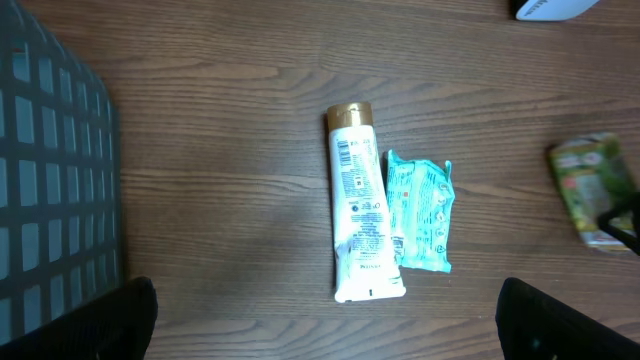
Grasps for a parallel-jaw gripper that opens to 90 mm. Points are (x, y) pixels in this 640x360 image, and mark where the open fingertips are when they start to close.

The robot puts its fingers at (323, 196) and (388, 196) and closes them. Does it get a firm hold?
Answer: Yes

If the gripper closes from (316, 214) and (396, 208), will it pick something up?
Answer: Yes

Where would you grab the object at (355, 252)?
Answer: [[323, 205], [389, 200]]

